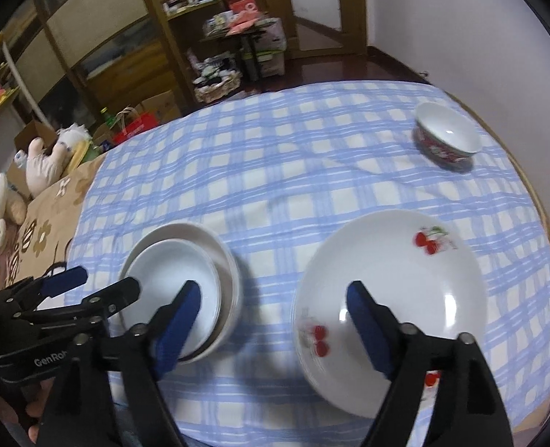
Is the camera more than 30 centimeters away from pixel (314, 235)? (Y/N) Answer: N
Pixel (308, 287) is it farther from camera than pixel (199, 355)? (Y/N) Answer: Y
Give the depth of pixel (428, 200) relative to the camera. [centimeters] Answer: 21.6 centimeters.
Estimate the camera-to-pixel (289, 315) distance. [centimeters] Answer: It's roughly 20.1 centimeters from the lens.
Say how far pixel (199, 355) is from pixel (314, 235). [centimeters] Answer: Around 16.0 centimeters.
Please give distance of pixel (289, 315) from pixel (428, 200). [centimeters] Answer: Straight line: 20.3 centimeters.
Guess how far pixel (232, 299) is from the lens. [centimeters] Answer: Somewhere near 16.5 centimeters.
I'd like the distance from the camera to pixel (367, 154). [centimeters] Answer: Looks like 27.7 centimeters.
